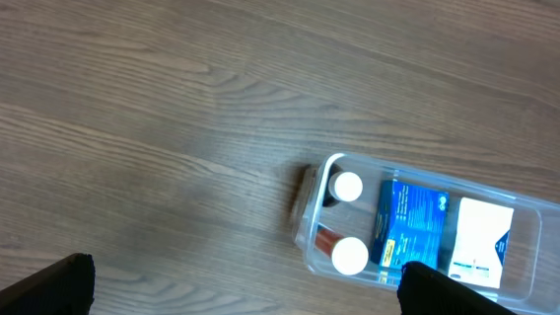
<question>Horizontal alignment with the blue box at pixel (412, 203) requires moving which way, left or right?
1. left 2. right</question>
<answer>2. right</answer>
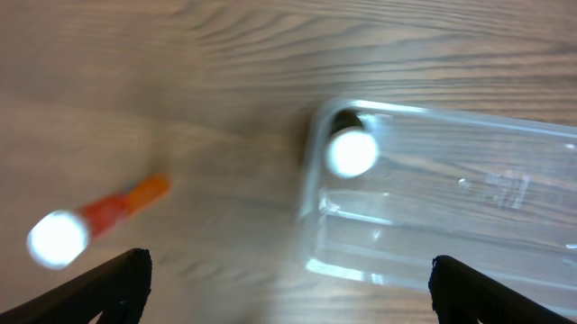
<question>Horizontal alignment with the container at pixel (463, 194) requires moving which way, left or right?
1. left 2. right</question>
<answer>2. right</answer>
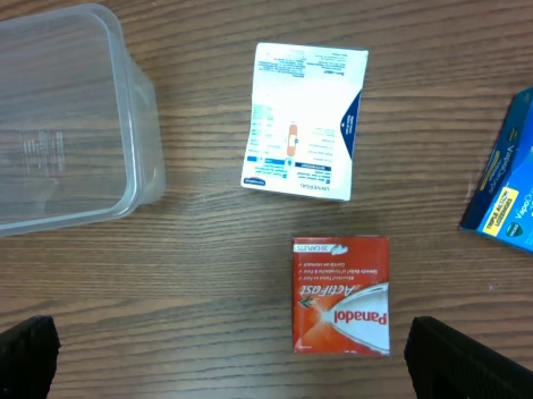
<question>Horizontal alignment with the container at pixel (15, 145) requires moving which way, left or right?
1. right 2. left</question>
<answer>2. left</answer>
